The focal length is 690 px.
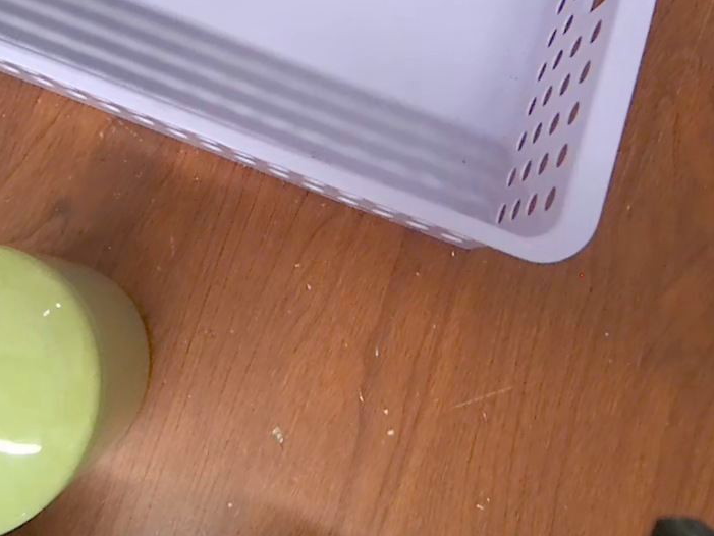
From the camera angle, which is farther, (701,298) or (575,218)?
(701,298)

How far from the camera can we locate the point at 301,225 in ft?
0.953

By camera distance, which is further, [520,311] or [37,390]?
[520,311]

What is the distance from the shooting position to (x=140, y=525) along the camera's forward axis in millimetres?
278

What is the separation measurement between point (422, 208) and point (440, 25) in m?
0.122

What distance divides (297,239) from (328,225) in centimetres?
1.4

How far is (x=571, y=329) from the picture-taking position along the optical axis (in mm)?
300

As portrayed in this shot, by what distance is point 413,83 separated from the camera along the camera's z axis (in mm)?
297

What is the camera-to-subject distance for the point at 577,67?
0.806 ft

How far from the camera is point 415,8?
0.299m

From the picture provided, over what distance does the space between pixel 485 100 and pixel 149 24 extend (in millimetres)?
151

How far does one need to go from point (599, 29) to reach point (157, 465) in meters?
0.229

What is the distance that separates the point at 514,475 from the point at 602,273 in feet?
0.285

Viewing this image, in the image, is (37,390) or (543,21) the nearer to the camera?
(37,390)

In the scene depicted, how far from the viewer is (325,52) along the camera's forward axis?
0.294 m

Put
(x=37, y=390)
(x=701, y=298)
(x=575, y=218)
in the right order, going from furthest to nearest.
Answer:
(x=701, y=298) > (x=575, y=218) > (x=37, y=390)

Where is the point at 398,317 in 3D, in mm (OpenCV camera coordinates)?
(17, 17, 292)

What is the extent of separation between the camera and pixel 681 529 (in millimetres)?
97

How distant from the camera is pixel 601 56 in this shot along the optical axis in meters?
0.229

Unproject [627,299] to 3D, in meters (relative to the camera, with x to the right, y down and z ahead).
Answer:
(0.115, 0.010, 0.303)

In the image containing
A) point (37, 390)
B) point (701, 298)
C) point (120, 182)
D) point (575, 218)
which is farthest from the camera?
point (701, 298)

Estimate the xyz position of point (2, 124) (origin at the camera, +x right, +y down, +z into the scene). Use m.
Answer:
(-0.151, -0.057, 0.279)

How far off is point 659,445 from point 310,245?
6.47 inches
